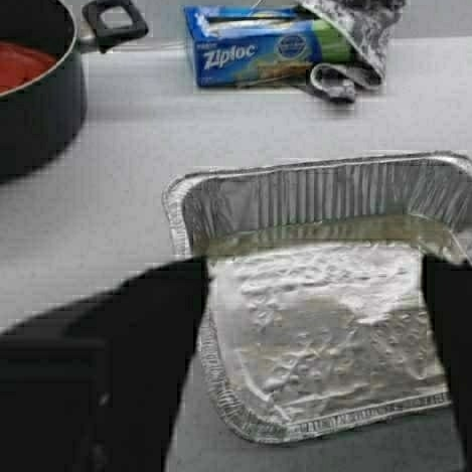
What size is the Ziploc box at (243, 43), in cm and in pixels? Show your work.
Physical size ≈ 17.0 cm
Opposite edges: (188, 47), (341, 36)
Apparent size = √((341 − 188)² + (47 − 36)²) = 153 px
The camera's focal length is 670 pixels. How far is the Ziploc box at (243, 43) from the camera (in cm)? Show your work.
Distance from the camera = focal length × physical size ÷ apparent size = 670 × 17.0 ÷ 153 = 74.4 cm
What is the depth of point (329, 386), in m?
0.52
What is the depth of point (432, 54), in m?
0.86
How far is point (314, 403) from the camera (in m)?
0.51
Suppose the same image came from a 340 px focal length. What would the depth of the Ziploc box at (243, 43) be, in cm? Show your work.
Distance from the camera = focal length × physical size ÷ apparent size = 340 × 17.0 ÷ 153 = 37.8 cm
